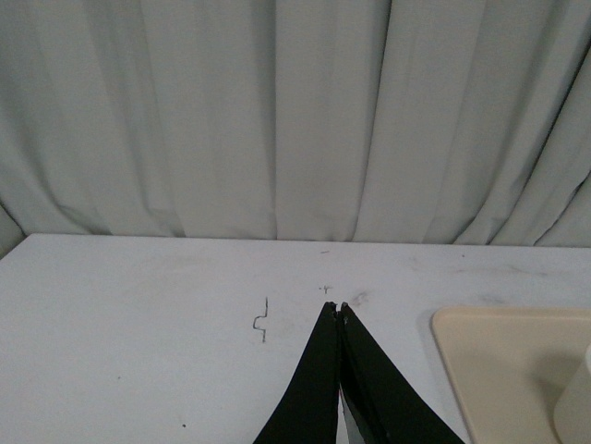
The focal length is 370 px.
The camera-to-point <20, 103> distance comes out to 438 mm.
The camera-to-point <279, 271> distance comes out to 510 mm.
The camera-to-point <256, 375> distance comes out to 371 mm.
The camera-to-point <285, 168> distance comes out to 472 mm.
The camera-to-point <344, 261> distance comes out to 533 mm.
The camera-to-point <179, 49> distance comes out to 386 mm.
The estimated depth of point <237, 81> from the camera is 409 mm.
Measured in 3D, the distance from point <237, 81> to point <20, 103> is 267 mm.
